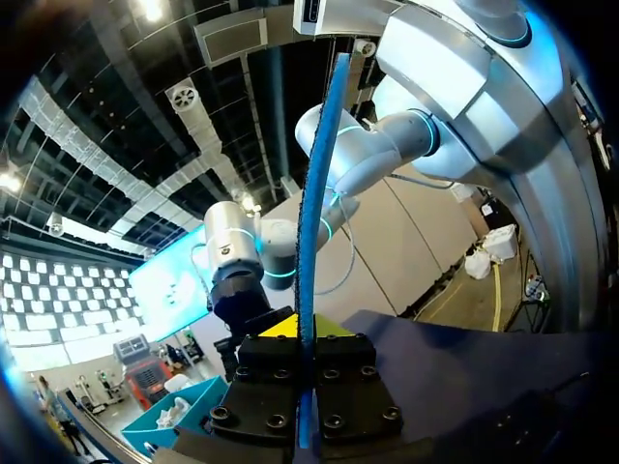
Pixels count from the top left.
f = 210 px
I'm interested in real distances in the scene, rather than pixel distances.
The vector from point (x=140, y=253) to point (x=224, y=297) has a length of 7867 mm.
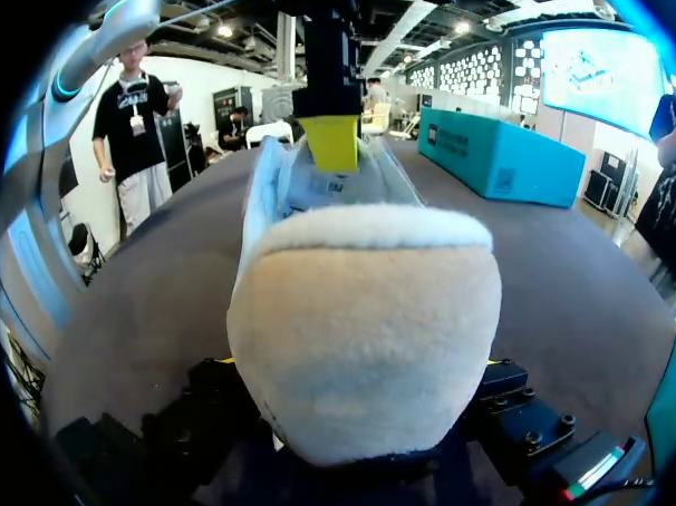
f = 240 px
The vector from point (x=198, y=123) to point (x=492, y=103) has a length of 6379 mm.
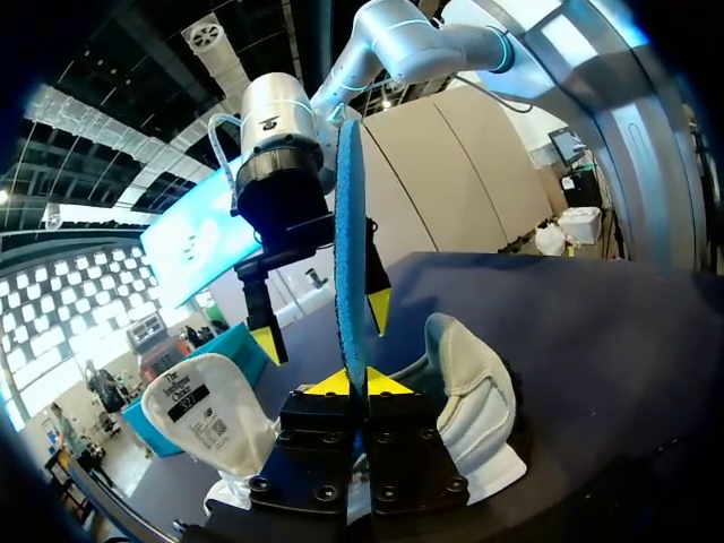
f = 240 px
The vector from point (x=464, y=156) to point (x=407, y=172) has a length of 643 mm.
